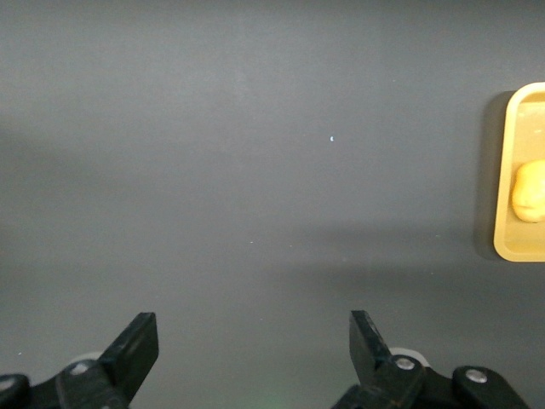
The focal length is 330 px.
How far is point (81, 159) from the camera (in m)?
0.56
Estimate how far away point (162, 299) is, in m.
0.60
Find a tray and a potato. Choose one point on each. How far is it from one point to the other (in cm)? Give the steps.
Tray: at (504, 179), depth ≈ 49.5 cm
Potato: at (530, 192), depth ≈ 48.7 cm
Gap across the image ≈ 3.8 cm
Depth gap = 49.5 - 48.7 = 0.8 cm
Total distance = √(gap across the image² + depth gap²) = √(3.8² + 0.8²) = 3.9 cm
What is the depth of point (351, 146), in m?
0.52
